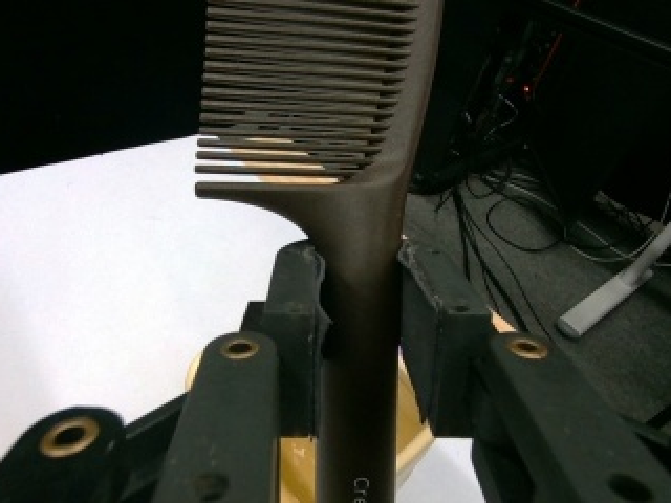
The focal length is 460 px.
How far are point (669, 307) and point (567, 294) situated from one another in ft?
1.16

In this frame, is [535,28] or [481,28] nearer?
[481,28]

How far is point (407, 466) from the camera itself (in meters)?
0.17

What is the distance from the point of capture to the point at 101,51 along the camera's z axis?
52.8 cm

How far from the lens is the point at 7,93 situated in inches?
19.73

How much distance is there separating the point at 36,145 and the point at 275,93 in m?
0.59

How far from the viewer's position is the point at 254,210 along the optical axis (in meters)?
0.42

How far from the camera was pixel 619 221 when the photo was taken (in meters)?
1.78

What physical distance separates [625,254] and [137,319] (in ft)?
5.73

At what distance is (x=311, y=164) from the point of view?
9.6 centimetres

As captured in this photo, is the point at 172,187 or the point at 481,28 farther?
the point at 481,28

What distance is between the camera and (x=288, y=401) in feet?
0.25

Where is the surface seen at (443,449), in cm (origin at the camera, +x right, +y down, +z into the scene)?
(6.7, 12.3, 28.4)

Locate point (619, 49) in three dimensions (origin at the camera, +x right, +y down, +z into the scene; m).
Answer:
(0.485, -0.346, 0.791)

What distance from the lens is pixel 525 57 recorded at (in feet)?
5.47

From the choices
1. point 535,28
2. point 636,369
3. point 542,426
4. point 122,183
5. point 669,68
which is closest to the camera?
point 542,426

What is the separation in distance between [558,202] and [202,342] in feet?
5.24

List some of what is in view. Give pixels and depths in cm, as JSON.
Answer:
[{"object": "dark brown comb", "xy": [338, 166], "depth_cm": 9.7}]
